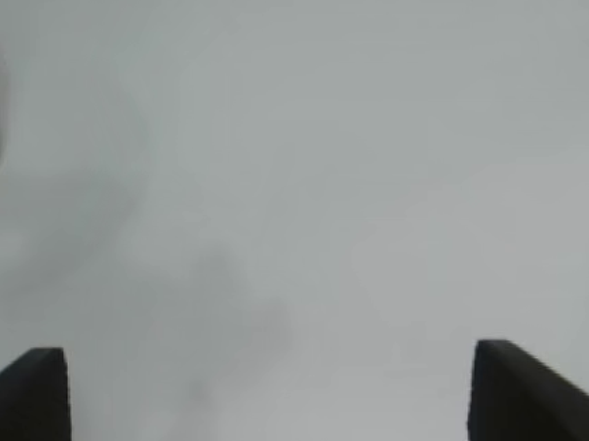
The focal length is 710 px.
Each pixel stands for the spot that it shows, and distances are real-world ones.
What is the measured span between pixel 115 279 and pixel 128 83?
16.8 cm

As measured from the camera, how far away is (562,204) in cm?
42.4

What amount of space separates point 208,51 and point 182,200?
0.147 metres

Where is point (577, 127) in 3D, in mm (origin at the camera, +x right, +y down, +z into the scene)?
(181, -60, 468)

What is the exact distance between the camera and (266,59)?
0.508 metres

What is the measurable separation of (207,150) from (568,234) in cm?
21.8

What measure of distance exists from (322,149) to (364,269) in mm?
96

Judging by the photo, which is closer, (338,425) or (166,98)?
(338,425)

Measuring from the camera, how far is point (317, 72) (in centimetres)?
50.0

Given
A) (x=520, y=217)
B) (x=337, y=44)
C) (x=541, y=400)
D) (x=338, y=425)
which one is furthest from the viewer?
(x=337, y=44)

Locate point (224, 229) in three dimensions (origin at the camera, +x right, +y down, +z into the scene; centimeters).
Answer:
(-4.0, 0.5, 40.2)

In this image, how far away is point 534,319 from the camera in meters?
0.372

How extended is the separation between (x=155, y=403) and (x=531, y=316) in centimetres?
19.5

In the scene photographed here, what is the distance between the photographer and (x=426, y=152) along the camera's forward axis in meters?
0.449

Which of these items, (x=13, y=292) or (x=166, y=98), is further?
(x=166, y=98)

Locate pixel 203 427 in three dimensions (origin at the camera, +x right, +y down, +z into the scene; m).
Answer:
(-0.042, 0.095, 0.324)

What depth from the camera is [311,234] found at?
1.320 ft

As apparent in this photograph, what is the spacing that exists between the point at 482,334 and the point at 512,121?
168 millimetres

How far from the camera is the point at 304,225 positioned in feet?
1.335

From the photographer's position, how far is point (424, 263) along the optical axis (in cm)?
39.2

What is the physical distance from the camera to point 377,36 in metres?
0.530

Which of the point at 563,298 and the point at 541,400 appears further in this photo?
the point at 563,298

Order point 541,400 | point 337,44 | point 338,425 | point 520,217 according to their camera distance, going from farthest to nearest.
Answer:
point 337,44 > point 520,217 > point 338,425 > point 541,400
